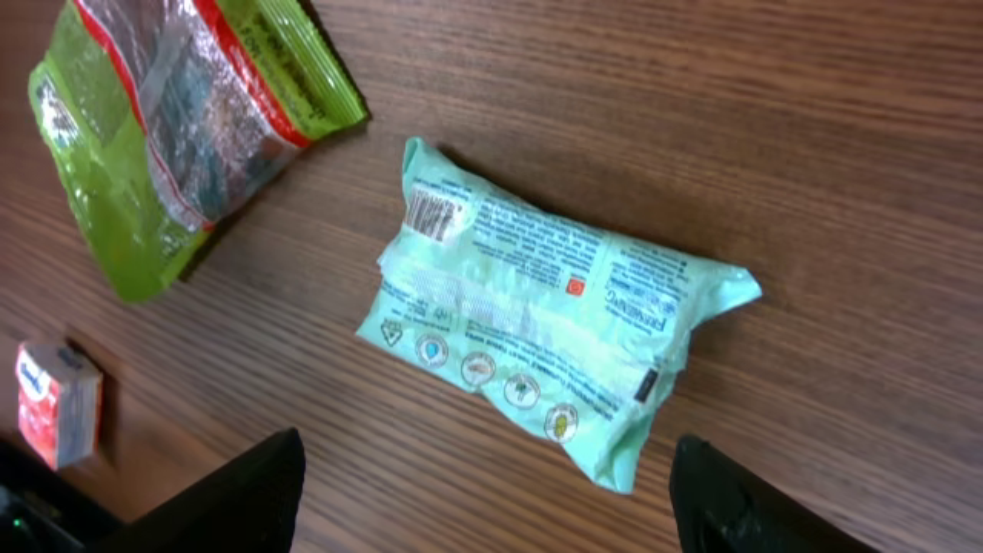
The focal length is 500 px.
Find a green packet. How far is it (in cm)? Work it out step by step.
Position in the image: (541, 307)
Endpoints: (379, 259), (674, 378)
Size in pixels = sqrt((674 - 379)^2 + (378 - 259)^2) = 318 px
Actual size: about 11.0 cm
Depth = focal length * actual size / size in pixels = 500 * 11.0 / 318 = 17.3 cm
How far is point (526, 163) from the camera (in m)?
0.185
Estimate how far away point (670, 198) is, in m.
0.168
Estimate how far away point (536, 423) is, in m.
0.169
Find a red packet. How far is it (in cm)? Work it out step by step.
Position in the image: (59, 378)
Endpoints: (53, 467), (60, 344)
Size in pixels = sqrt((60 - 53)^2 + (467 - 344)^2) = 123 px
Actual size: about 8.1 cm
Depth = focal length * actual size / size in pixels = 500 * 8.1 / 123 = 32.9 cm
